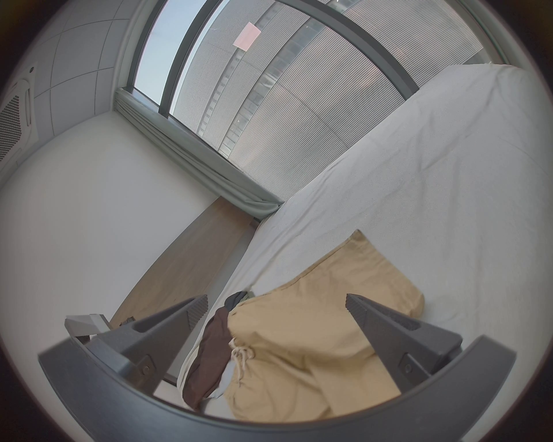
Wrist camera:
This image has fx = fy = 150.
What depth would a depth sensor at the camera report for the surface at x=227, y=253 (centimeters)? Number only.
114.0
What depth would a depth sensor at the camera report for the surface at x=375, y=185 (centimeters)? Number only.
38.7
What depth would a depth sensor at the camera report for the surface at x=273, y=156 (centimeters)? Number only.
114.0
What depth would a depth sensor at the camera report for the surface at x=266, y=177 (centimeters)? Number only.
126.6
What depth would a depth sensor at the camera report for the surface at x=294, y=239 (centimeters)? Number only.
61.2
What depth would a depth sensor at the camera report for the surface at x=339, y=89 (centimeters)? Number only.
73.5
